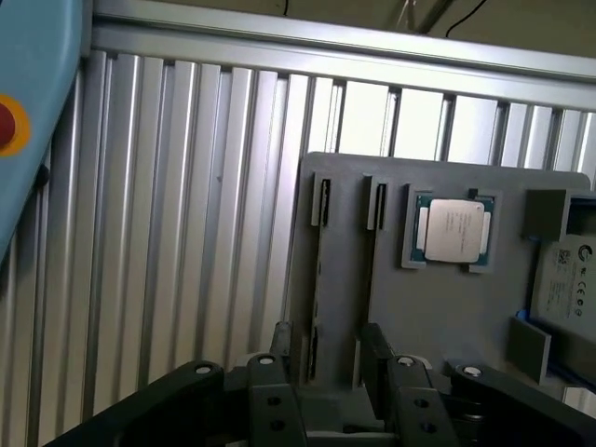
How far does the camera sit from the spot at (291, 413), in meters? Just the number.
0.079

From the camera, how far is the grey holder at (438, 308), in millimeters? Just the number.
263

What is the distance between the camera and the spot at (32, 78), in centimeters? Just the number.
21.0

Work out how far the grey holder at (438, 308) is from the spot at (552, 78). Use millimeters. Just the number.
185

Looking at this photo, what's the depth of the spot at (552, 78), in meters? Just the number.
0.260

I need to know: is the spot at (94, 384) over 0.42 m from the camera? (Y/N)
N

